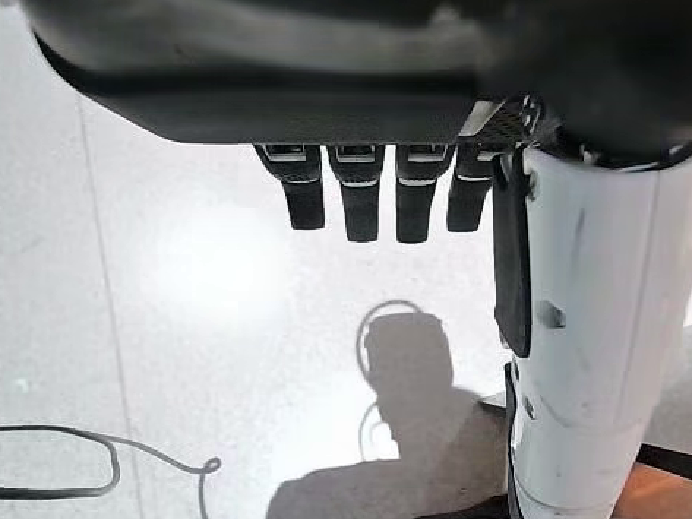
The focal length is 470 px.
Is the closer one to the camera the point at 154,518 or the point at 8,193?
the point at 154,518

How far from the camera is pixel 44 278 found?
60.1 cm

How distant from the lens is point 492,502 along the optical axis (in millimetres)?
448

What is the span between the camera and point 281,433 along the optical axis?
501mm

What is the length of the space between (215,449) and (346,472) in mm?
137

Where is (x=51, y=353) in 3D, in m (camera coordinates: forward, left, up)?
(0.564, 0.326, -0.105)

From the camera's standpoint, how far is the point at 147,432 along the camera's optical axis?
1.702ft

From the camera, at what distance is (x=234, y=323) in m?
0.553

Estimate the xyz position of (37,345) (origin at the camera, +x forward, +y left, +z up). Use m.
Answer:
(0.570, 0.345, -0.098)

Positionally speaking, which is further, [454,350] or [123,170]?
[123,170]

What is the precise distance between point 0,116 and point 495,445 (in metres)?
0.768

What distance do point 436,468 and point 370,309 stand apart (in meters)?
0.181

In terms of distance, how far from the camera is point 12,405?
1.796 feet

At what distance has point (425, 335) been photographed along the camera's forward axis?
0.521m

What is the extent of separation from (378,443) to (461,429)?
8.7 cm

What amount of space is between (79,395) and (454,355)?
0.408 metres

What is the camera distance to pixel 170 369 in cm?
54.1

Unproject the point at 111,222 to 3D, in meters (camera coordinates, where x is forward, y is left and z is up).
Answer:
(0.620, 0.286, 0.044)

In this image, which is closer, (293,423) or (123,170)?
(293,423)

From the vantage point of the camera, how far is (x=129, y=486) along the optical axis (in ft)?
1.641

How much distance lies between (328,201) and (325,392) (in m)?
0.234
